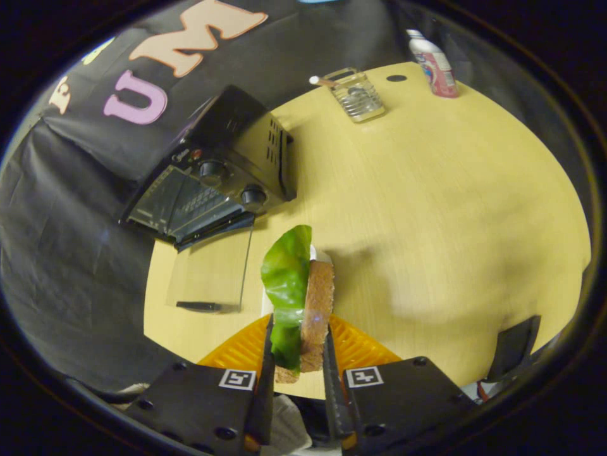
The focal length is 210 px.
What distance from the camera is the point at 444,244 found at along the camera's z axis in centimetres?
17.8

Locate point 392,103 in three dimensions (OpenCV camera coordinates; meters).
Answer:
(0.179, -0.290, 0.315)

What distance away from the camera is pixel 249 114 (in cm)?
29.6

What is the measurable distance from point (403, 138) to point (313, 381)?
0.41m

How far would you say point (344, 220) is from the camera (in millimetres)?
276

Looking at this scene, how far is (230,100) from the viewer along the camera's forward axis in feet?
0.87

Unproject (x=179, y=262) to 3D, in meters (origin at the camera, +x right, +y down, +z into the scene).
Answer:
(-0.356, 0.110, 0.510)

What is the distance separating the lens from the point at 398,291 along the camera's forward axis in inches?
7.44

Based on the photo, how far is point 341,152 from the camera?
0.34 metres

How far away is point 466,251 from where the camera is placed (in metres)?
0.16

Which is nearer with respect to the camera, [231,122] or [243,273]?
[231,122]

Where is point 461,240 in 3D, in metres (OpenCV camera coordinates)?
(0.163, 0.012, 0.167)

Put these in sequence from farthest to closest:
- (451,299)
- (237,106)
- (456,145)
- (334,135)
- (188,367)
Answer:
(334,135), (237,106), (456,145), (451,299), (188,367)

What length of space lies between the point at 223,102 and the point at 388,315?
1.299 ft

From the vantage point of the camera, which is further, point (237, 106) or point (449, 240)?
point (237, 106)

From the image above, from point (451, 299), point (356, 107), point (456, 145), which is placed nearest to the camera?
point (451, 299)

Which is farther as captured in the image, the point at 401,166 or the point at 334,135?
the point at 334,135

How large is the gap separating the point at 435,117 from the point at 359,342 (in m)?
0.37

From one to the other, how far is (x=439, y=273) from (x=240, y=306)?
0.998ft

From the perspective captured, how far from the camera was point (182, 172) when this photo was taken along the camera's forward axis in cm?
22.5

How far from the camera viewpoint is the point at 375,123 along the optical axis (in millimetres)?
319

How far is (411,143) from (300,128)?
28.8 centimetres

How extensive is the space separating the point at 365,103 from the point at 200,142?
0.29 metres
